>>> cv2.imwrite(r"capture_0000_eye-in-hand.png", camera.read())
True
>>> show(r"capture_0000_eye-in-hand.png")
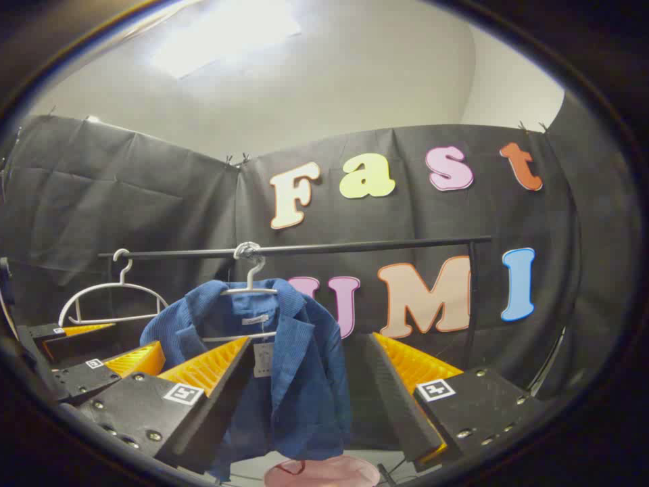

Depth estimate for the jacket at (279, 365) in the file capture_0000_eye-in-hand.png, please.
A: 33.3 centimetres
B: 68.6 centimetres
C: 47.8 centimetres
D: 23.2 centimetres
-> A
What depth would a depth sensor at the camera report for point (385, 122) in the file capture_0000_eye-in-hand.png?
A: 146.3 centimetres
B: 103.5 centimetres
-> B
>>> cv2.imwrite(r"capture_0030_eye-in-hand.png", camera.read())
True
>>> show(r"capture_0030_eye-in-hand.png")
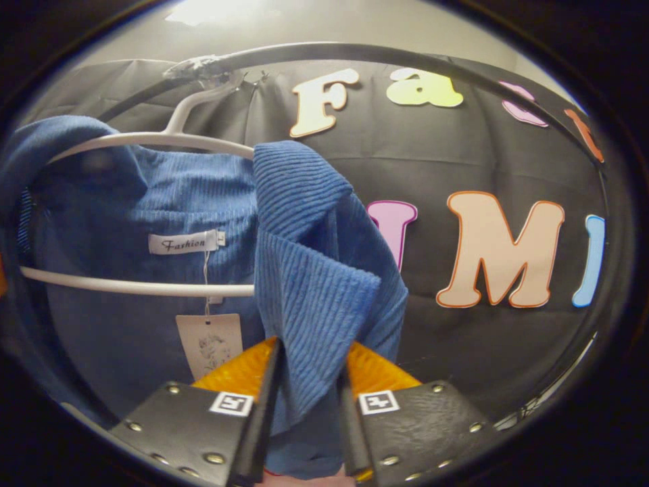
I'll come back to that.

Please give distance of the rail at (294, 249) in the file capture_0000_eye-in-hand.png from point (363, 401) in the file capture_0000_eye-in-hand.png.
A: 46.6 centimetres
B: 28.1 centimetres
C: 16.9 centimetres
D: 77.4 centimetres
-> D
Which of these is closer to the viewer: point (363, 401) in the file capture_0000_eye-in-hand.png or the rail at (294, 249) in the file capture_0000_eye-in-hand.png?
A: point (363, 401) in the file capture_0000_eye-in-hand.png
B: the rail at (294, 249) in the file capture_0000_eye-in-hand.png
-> B
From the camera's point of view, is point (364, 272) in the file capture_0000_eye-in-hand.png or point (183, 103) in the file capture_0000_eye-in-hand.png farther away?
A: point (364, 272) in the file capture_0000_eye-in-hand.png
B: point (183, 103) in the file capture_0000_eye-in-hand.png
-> B
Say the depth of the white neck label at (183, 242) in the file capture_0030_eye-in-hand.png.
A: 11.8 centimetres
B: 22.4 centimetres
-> A
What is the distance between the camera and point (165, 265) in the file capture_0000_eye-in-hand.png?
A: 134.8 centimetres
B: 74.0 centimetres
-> B
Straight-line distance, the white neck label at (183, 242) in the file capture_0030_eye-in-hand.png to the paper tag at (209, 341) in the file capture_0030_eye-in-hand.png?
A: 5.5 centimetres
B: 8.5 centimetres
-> B
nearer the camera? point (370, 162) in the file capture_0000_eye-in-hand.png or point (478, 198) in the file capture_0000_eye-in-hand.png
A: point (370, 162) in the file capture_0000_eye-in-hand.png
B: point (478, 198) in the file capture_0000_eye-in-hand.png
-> B
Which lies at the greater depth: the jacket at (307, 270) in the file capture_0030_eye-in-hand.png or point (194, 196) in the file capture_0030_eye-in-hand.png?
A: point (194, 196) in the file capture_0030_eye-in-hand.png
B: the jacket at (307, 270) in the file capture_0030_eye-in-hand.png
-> A
